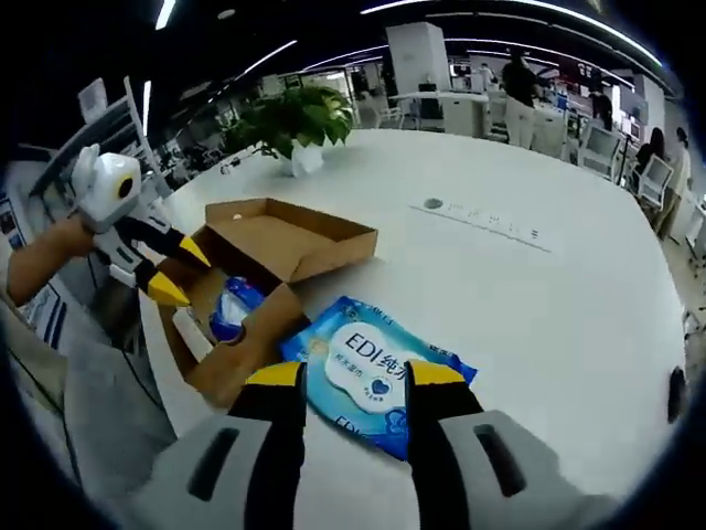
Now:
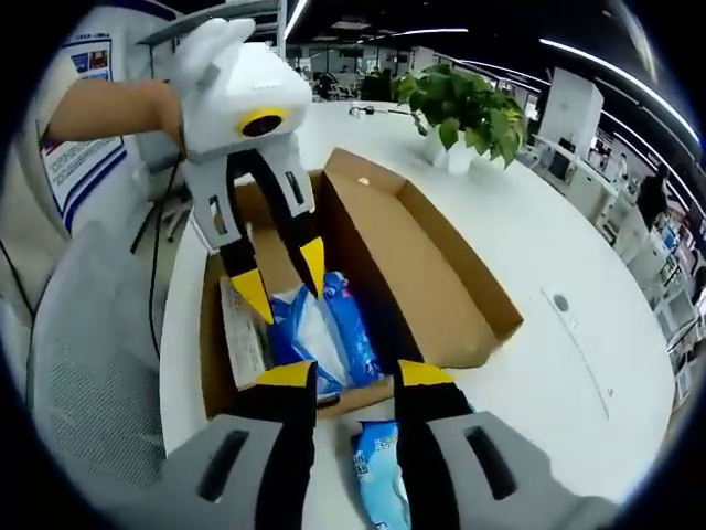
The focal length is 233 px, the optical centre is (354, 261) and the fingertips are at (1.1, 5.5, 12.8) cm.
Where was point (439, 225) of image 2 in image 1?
[296, 212]
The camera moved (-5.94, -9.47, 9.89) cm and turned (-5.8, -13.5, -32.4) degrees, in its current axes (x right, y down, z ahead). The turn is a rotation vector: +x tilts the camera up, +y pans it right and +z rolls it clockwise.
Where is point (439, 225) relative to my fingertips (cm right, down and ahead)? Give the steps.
Match in image 1: (296, 212)
Lens distortion: too large to triangulate
Depth ≈ 32.1 cm
Right of the camera ≈ 12.5 cm
Down from the camera ≈ -5.2 cm
Offset = (right, down, depth) - fingertips = (12.5, -5.2, 32.1) - (1.1, 5.5, 12.8) = (11.4, -10.7, 19.3) cm
Between the fingers? no
